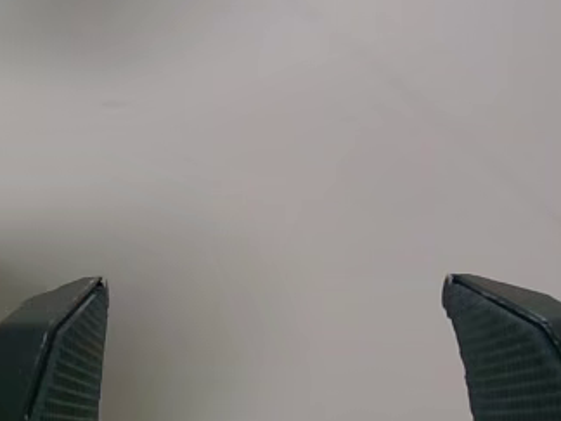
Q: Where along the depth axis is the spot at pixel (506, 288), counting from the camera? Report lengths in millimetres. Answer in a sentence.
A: The camera is 94 mm from the spot at pixel (506, 288).
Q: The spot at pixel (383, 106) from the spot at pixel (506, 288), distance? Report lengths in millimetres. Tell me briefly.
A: 208 mm
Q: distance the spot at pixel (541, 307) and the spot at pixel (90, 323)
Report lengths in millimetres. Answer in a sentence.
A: My estimate is 55 mm.
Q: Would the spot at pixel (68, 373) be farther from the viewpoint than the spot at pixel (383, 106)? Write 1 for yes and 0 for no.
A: 0
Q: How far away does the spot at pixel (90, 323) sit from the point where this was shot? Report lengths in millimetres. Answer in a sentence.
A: It's roughly 86 mm from the lens.
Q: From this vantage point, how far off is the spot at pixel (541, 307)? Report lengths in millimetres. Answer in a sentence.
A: I'd say 85 mm.
